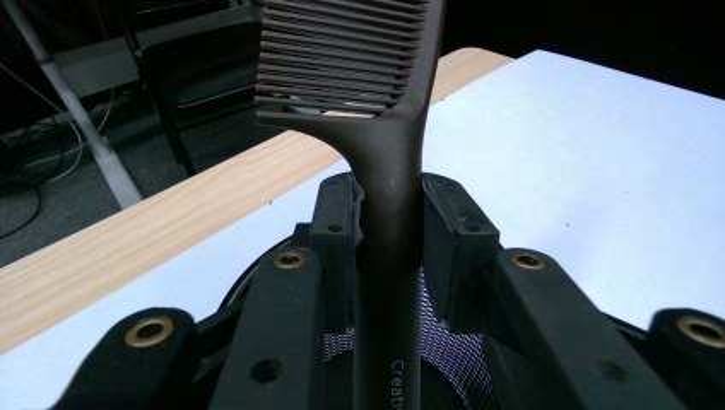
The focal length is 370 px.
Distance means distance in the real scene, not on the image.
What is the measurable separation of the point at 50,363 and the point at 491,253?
23.0cm

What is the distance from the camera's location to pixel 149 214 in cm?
29.5

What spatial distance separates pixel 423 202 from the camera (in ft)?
0.342

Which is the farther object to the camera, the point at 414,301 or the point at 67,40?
the point at 67,40

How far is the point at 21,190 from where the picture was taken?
1.269 meters

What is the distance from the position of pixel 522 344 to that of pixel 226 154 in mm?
1437

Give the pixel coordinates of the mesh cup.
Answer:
[445,351]

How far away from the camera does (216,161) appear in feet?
4.417

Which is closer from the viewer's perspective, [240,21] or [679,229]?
[679,229]

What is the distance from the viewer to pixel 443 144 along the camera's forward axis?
12.58 inches

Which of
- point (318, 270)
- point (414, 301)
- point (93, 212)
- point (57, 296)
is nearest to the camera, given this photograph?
point (318, 270)

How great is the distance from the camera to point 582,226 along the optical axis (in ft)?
0.819

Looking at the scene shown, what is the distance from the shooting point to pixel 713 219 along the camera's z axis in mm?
252

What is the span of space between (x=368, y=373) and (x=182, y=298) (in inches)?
6.04

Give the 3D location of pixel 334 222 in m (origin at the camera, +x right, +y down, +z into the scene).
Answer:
(-0.006, 0.004, 0.083)

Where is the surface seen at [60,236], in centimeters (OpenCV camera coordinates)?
(-91.6, 9.5, 111.6)

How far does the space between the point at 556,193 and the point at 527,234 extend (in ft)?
0.170

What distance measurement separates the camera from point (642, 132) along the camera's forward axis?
1.082 ft
